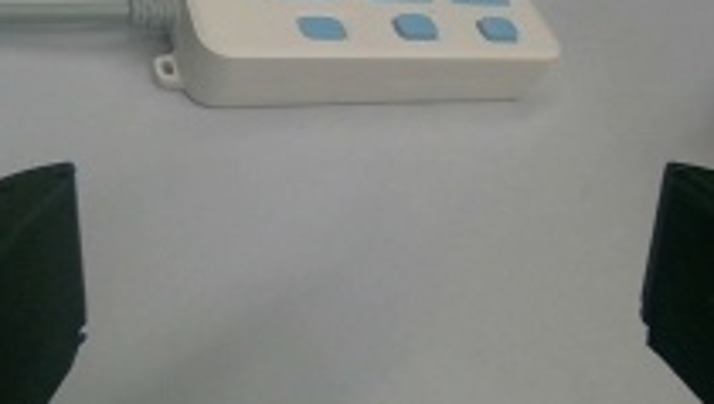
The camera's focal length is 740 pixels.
(1) From the camera, how far is the spot at column 688, row 354?
Solution: 9.4 cm
(2) Which has more distance from the camera: the spot at column 365, row 49 or the spot at column 79, row 174?
Solution: the spot at column 365, row 49
(3) How far from the camera would you say the spot at column 579, row 134 is?
Solution: 34.5 cm
(4) Next, the distance between the spot at column 365, row 49 and the spot at column 688, row 354.
Solution: 20.2 cm
(5) depth from camera for the spot at column 419, row 229
Solution: 27.8 cm
